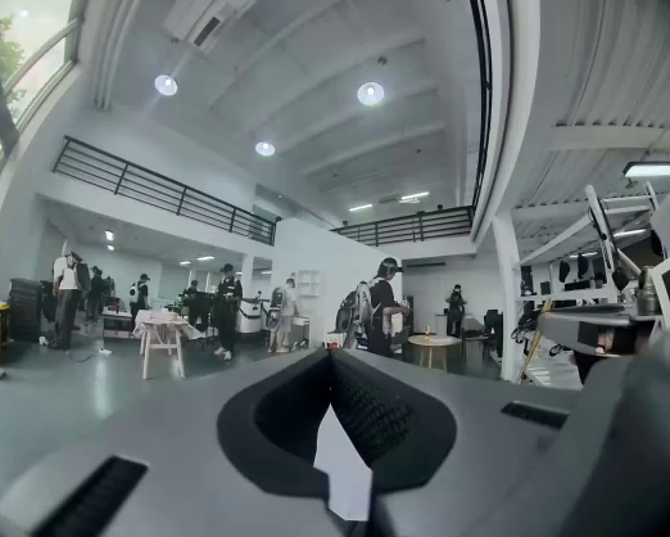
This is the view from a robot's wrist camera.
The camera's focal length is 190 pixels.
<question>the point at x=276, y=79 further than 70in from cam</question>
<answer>yes</answer>
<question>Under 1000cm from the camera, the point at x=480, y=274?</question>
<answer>yes</answer>
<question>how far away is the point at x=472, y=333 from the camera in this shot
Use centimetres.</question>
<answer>Roughly 372.5cm from the viewpoint.</answer>
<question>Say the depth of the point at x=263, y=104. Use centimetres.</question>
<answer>About 446.6cm.</answer>
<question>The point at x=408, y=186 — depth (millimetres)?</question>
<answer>It's roughly 8729mm from the lens.</answer>
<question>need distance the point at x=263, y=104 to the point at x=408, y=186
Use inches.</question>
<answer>285.2in or so.</answer>
